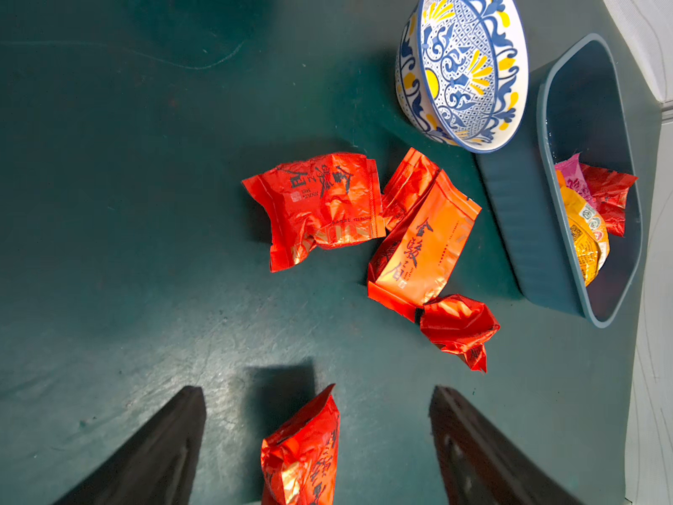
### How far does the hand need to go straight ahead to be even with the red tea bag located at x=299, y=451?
about 1.1 in

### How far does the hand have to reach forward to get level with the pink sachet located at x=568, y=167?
about 9.1 in

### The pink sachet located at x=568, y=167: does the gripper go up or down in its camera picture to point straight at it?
up

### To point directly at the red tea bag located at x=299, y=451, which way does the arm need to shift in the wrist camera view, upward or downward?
down

